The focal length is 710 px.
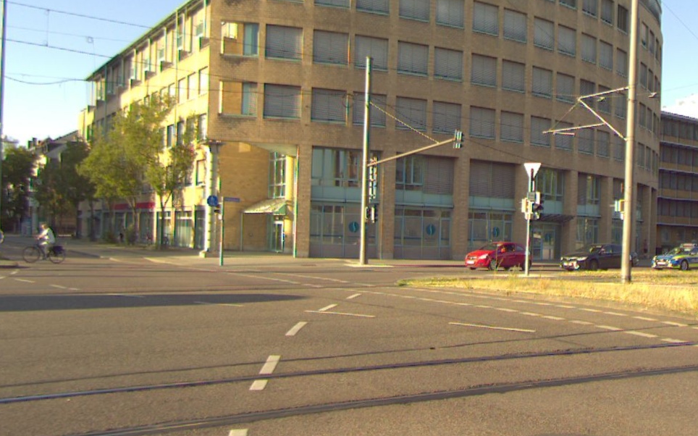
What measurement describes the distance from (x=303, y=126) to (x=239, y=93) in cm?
432

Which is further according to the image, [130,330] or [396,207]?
[396,207]

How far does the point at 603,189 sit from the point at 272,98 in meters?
28.8

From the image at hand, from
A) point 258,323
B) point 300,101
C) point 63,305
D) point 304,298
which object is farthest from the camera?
point 300,101

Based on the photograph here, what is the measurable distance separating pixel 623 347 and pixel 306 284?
1116cm

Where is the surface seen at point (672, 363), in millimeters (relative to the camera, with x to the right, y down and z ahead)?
(3844, 1665, 8042)

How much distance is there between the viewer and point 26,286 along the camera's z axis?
700 inches

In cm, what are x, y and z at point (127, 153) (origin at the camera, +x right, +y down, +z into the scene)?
(-1784, -501, 6147)

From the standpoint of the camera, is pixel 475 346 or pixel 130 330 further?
pixel 130 330

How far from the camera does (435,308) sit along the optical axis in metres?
12.7

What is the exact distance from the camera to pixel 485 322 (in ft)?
36.4

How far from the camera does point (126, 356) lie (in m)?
8.00

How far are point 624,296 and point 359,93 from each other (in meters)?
33.4

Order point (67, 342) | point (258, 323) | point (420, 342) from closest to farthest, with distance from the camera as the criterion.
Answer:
point (67, 342) < point (420, 342) < point (258, 323)

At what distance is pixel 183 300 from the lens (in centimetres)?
1406

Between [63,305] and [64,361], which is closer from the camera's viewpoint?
[64,361]

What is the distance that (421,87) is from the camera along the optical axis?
47451 mm

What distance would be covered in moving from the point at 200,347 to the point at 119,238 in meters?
57.2

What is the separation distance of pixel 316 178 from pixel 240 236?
1019 centimetres

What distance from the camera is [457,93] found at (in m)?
48.5

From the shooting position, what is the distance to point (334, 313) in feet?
39.2

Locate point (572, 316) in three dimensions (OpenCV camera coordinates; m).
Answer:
(3.88, 1.65, 11.98)

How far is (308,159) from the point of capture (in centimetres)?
4613
